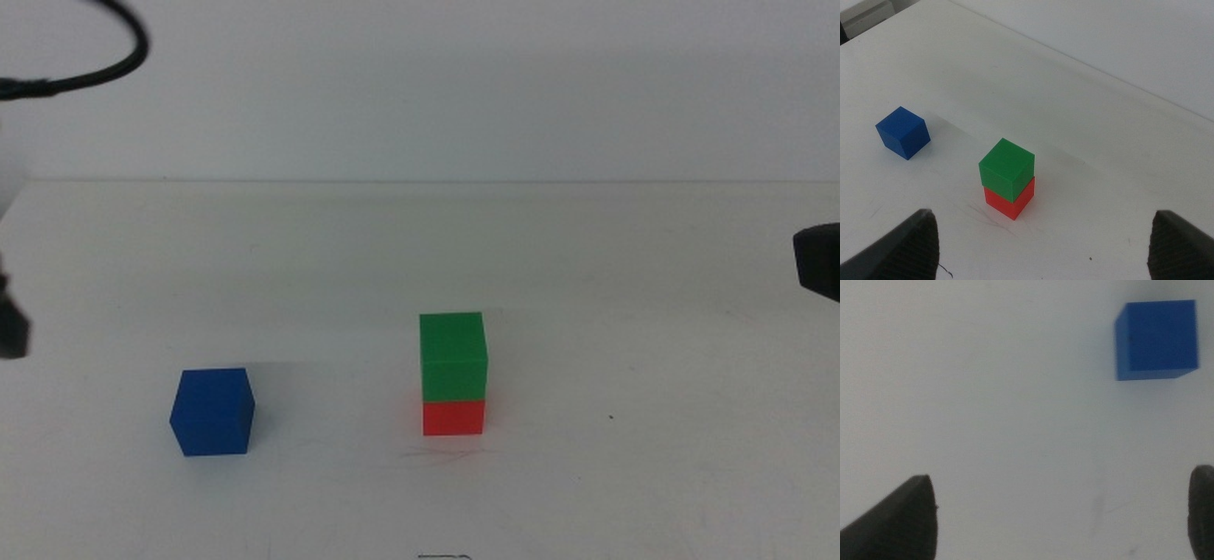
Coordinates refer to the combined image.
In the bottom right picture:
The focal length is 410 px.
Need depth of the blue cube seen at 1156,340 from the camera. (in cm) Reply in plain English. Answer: Somewhere near 29.0 cm.
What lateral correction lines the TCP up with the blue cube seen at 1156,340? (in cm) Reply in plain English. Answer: About 6.9 cm to the right, I think.
